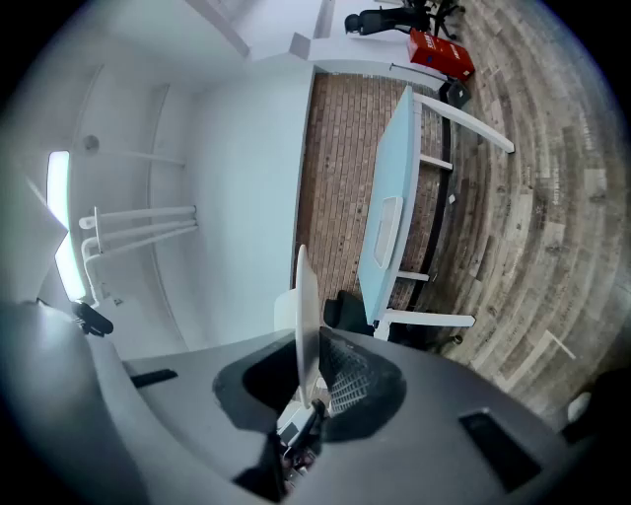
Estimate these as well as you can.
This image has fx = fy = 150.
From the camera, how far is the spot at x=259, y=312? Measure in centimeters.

About 178.3 centimeters

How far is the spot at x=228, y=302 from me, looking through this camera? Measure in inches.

About 72.7 inches

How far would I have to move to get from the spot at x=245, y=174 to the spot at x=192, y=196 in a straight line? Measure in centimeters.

About 88.0 centimeters

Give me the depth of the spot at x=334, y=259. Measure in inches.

About 60.8 inches

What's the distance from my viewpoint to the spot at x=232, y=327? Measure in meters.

About 2.002 meters

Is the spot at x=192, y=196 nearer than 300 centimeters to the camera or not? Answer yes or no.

Yes

